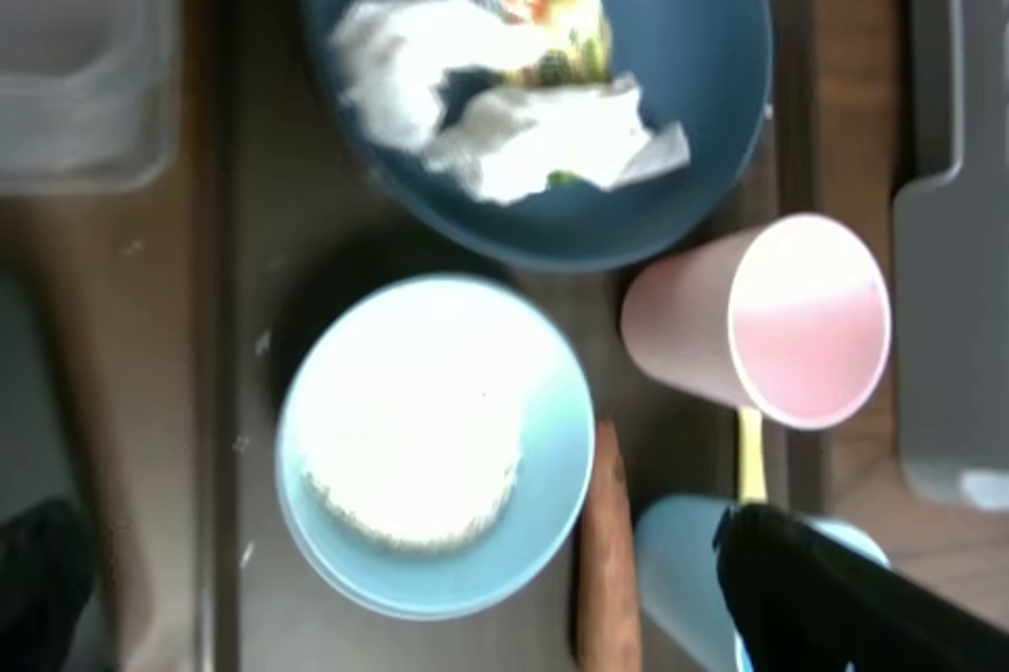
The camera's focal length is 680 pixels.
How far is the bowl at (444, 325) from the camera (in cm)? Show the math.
True size ≈ 12.4 cm
Edges: (435, 275), (435, 618)
Size in pixels = 618 - 275 = 343 px
Distance from the camera = focal length · true size / size in pixels = 680 · 12.4 / 343 = 24.6 cm
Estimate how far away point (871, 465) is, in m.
0.362
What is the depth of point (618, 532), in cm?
29.4
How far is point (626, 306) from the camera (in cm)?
31.7
